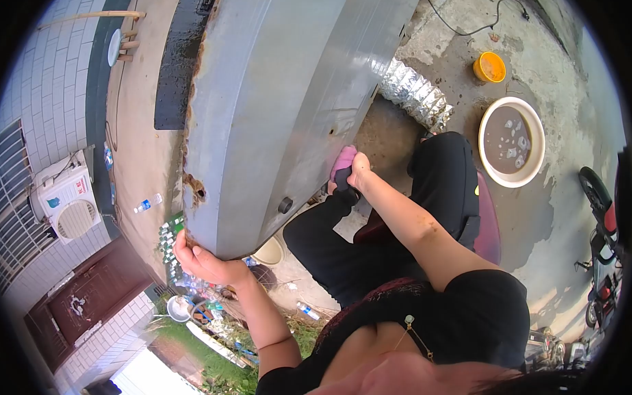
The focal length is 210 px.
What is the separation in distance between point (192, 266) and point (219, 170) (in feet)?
0.51

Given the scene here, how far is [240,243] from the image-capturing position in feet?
0.84

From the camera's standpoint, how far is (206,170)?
173 millimetres

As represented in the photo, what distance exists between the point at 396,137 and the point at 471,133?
34.8 centimetres

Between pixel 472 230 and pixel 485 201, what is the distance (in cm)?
13.5

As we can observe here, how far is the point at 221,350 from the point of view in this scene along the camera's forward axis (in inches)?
73.47

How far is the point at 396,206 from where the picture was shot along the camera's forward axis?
392mm

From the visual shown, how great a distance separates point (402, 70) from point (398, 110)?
208 millimetres

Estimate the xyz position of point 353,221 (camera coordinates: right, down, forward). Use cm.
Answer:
(19.5, 12.3, 107.3)

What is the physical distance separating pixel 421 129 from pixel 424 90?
0.668 ft

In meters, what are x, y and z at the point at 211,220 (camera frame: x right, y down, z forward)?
(-0.112, 0.025, 0.205)

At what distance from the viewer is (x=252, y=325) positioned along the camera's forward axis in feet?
1.01

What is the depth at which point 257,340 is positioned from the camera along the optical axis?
1.033 ft

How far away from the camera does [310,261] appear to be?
623mm

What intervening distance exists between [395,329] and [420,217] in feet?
0.68

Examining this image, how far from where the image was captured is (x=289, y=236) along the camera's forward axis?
680mm

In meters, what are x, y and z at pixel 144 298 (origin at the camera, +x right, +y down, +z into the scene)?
(-2.790, 1.650, 2.277)

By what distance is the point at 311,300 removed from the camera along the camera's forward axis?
60.00 inches
